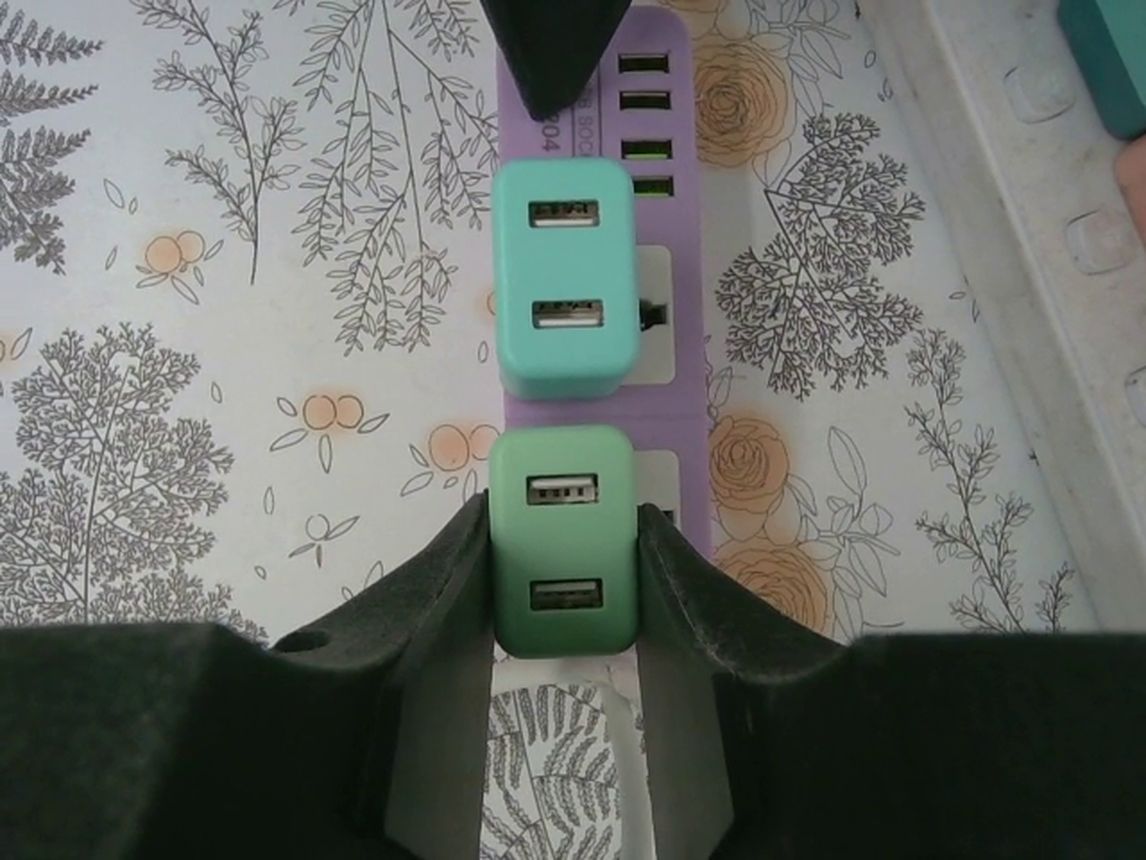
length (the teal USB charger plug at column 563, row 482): 3.8 centimetres
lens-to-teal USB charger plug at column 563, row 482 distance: 12.1 centimetres
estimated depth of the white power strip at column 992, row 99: 17.9 centimetres
